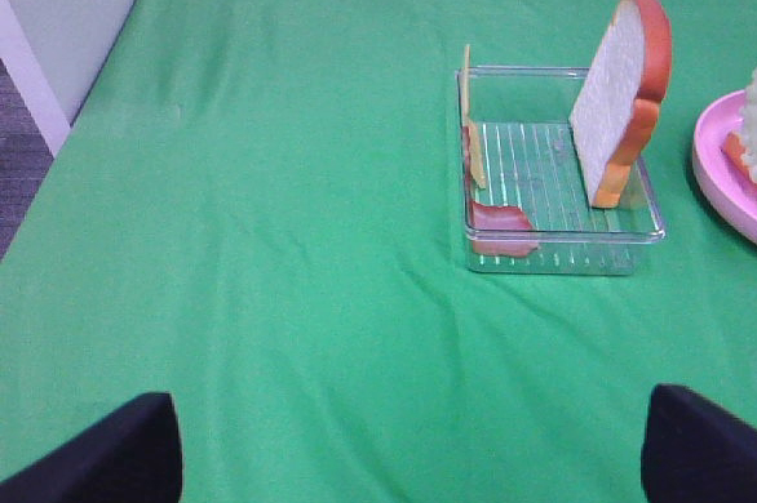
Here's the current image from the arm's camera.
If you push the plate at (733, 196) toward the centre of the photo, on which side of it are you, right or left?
right
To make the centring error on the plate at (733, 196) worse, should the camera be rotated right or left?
left
